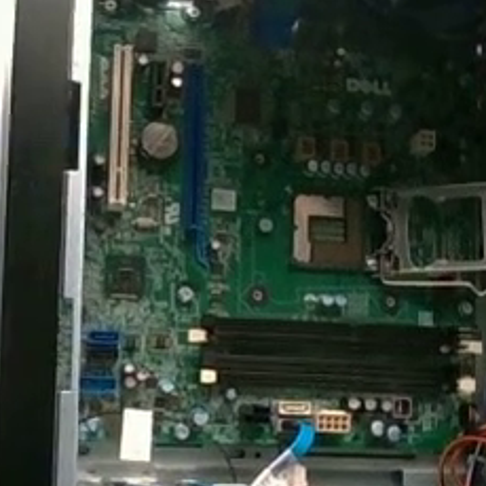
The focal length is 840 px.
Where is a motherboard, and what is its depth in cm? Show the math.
Location: (296, 244)
Edge pixels: (288, 431), (304, 32)
Apparent size = sqrt((304 - 288)**2 + (431 - 32)**2) = 399 px
Real size ~ 21.9 cm
Depth = focal length * real size / apparent size = 840 * 21.9 / 399 = 46.1 cm
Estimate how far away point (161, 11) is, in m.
0.45
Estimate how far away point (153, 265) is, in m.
0.44
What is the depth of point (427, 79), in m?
0.47
